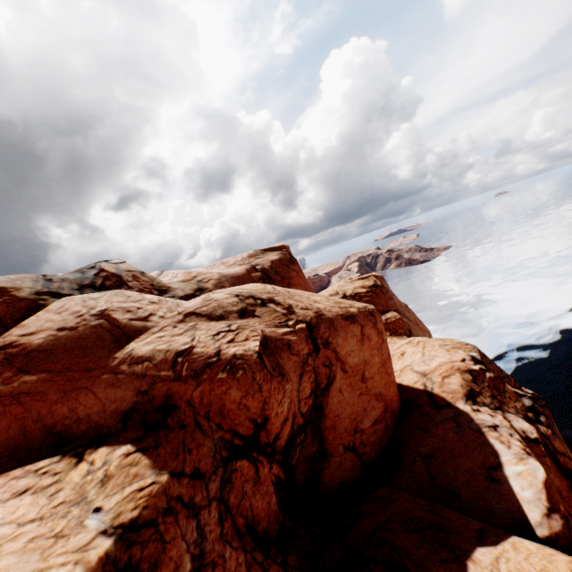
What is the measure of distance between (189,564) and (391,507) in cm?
831

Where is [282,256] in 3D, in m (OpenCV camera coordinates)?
(-0.29, -2.80, 26.72)

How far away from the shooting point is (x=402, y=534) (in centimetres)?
1066

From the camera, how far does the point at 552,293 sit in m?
58.6

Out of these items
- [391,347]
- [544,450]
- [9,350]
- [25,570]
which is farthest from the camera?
[391,347]

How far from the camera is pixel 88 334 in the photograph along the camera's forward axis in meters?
12.5

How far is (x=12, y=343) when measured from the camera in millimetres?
11695

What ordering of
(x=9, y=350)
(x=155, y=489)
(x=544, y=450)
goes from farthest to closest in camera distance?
(x=544, y=450) > (x=9, y=350) > (x=155, y=489)

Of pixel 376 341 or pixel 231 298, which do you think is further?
pixel 376 341

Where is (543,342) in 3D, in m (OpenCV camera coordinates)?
(40.20, 8.85, 44.59)

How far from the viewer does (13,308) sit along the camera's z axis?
13.2 meters

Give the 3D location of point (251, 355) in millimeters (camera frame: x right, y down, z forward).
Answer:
(-1458, 2935, 12117)

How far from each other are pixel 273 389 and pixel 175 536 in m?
5.44

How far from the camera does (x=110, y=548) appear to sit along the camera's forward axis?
6797mm

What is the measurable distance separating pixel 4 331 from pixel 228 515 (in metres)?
12.5

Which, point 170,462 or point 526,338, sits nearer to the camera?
point 170,462

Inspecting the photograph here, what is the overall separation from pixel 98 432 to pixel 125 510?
358 cm

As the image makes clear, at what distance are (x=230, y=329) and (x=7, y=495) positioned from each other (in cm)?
868

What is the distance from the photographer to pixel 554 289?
60125 millimetres

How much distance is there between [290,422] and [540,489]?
1173 cm

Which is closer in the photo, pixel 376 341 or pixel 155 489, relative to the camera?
pixel 155 489

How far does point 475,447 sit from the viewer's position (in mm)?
15539

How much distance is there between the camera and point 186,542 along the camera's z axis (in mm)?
8188
